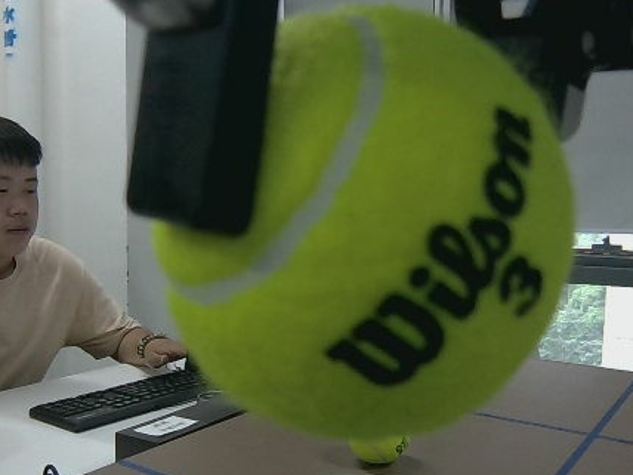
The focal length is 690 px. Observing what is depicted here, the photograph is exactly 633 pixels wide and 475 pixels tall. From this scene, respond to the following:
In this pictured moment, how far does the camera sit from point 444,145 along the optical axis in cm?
11.3

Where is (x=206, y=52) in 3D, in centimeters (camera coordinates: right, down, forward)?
(-1.7, -2.8, 10.9)

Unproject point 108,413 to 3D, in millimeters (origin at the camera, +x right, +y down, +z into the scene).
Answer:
(-355, 301, 1165)

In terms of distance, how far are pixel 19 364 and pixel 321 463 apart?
94.6 centimetres

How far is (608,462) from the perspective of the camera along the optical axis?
72.8 cm

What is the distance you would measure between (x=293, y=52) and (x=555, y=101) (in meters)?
0.07

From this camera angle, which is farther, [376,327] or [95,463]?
[95,463]

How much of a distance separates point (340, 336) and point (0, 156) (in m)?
1.20

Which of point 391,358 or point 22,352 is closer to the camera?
point 391,358

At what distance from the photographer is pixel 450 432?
0.82 meters

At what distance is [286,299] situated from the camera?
0.12 m

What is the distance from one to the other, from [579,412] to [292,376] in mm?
895

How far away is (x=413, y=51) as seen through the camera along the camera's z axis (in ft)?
0.40

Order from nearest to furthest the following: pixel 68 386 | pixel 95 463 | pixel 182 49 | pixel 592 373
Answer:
1. pixel 182 49
2. pixel 95 463
3. pixel 592 373
4. pixel 68 386

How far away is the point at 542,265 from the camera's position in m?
0.12

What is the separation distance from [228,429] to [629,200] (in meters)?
1.92

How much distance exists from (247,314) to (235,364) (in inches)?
0.48

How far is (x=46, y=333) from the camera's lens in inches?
57.84

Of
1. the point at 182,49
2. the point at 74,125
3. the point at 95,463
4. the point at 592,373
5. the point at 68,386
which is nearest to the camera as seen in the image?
the point at 182,49

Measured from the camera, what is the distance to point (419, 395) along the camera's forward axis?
12.0 centimetres

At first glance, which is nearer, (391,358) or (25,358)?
(391,358)

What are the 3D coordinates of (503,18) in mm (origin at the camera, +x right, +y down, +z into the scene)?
(44, -51, 164)

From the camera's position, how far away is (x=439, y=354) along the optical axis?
0.378 ft
